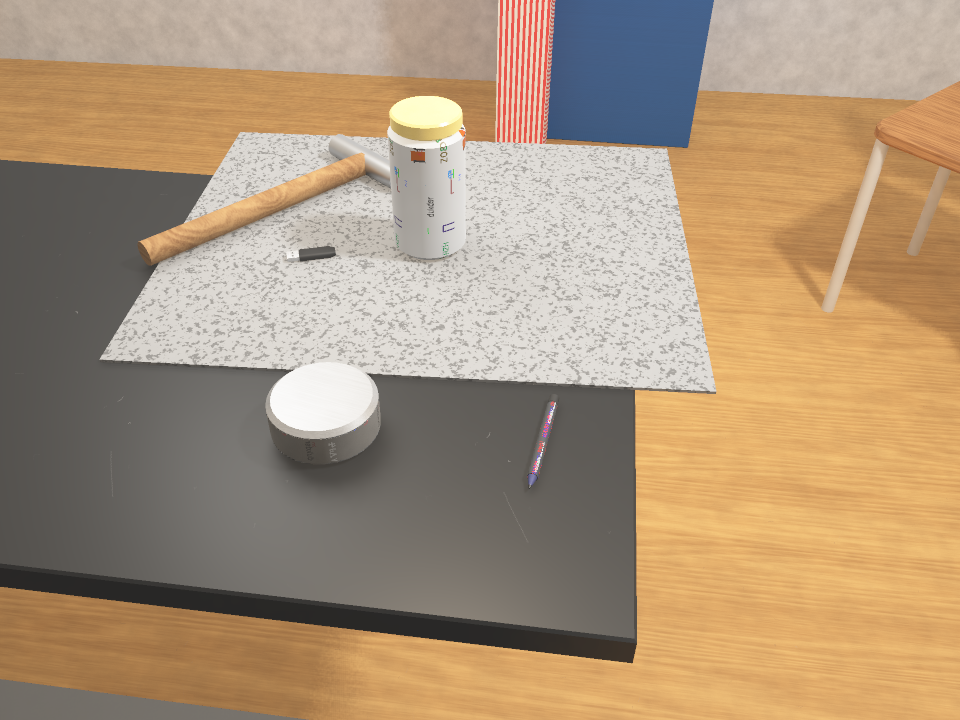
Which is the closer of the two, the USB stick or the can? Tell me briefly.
The can is nearer the lens.
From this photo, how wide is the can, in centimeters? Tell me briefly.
Looks like 8.3 cm.
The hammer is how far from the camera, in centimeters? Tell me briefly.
Around 90.3 cm.
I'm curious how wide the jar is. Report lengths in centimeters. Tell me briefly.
It measures about 6.9 cm.
